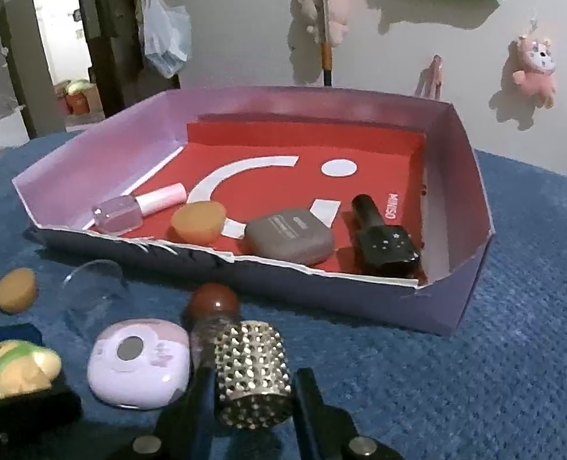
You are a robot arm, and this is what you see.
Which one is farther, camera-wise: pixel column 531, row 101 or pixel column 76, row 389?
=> Pixel column 531, row 101
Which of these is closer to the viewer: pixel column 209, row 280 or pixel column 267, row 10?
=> Pixel column 209, row 280
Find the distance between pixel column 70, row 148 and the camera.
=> ~10.8 in
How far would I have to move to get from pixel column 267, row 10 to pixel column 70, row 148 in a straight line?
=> ~47.9 in
